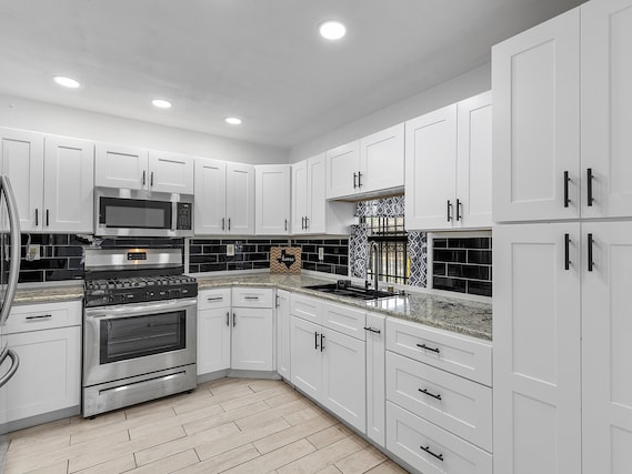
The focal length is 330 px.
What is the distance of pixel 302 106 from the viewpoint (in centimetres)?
304

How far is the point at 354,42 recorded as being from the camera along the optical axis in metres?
2.03

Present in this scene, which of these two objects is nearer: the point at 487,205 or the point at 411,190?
the point at 487,205

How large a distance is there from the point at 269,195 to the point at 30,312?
2.25 metres

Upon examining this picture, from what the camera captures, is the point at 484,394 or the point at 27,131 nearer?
the point at 484,394

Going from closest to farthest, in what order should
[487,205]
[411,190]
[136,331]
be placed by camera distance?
[487,205], [411,190], [136,331]

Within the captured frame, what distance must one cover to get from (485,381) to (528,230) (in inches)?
28.6

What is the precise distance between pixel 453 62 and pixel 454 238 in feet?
4.01

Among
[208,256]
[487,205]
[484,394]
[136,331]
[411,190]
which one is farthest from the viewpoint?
[208,256]

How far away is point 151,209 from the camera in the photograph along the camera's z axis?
124 inches

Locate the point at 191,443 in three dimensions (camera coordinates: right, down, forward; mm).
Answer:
(-830, 1384, 2251)

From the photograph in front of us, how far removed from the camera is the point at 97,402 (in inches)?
102

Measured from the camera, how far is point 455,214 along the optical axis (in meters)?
2.03

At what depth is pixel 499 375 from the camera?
147 cm

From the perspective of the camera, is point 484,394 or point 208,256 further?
point 208,256

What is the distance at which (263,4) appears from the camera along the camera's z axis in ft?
5.66

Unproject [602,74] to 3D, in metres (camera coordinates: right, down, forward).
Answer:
(1.04, -0.59, 1.16)

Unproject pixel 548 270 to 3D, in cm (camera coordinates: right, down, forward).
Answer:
(95, 14, 132)

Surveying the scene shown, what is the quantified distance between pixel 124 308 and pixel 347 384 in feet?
6.12

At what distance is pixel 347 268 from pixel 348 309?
46.7 inches

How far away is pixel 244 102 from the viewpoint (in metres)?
2.97

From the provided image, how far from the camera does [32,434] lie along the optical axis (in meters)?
2.39

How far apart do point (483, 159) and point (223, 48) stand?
5.72 feet
